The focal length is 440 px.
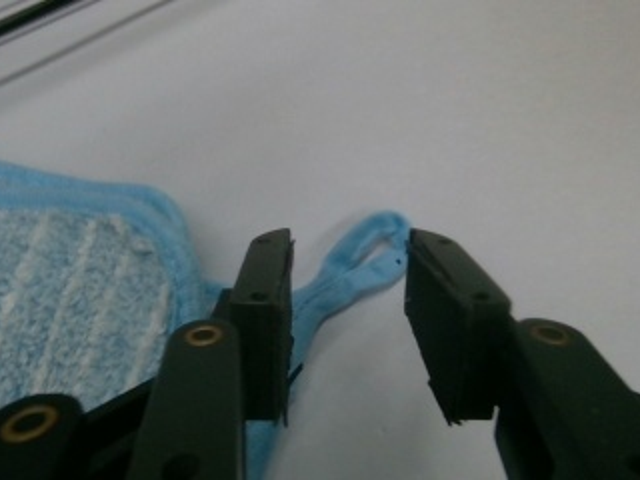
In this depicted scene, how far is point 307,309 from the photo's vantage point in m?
0.131

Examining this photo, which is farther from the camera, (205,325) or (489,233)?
(489,233)

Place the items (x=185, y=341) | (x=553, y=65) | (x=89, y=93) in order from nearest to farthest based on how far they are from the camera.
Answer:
(x=185, y=341), (x=89, y=93), (x=553, y=65)

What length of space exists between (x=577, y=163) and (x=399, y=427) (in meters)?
0.117

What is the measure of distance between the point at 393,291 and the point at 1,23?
0.194m

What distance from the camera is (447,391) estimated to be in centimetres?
8.0

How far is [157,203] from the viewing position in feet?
0.466

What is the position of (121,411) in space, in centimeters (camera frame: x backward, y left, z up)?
(-6.2, 2.9, -2.5)

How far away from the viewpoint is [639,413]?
0.054 meters

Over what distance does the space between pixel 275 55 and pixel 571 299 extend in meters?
0.142

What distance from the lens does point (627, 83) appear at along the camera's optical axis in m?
0.183

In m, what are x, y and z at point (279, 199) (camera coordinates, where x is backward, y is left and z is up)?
(-0.150, 0.014, 0.014)

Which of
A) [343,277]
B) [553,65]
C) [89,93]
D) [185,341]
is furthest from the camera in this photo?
[553,65]

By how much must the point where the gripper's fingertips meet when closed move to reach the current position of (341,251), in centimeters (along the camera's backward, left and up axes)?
(-2.7, -0.1, 0.4)

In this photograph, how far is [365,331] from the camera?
13.2 cm

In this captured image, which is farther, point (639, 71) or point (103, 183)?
point (639, 71)

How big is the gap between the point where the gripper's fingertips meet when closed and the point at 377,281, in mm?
28

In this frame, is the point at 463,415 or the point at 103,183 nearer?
the point at 463,415

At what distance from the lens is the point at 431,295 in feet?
0.283

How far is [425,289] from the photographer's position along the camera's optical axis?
9.0 centimetres

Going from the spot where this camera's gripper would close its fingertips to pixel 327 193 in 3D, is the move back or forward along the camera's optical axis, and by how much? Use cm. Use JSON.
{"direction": "forward", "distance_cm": 3.8}

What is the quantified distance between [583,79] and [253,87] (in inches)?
5.37

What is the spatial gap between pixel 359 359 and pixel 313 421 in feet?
0.072

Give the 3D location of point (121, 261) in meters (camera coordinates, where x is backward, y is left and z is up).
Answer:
(-0.135, 0.063, -0.007)

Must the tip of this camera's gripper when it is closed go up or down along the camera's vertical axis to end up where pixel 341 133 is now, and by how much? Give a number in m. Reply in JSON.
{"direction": "up", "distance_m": 0.048}

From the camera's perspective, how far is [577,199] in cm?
15.7

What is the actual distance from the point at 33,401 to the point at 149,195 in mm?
95
